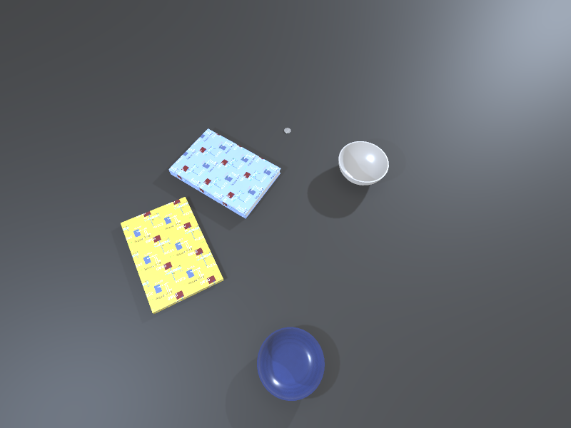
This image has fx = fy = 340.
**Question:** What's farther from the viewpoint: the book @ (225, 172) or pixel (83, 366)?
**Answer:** the book @ (225, 172)

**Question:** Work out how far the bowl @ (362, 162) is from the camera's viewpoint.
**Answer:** roughly 0.916 m

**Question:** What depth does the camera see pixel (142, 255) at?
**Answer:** roughly 0.762 m

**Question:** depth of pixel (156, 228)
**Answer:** roughly 0.793 m

